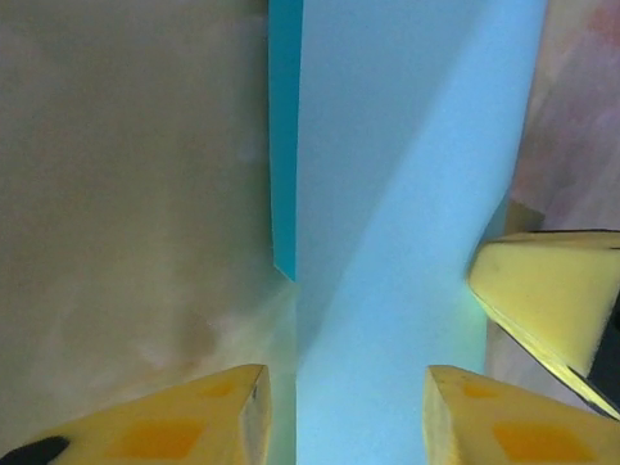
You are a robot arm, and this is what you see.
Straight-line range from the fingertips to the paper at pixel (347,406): 0.043 m.
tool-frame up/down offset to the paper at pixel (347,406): Down: 0.038 m.
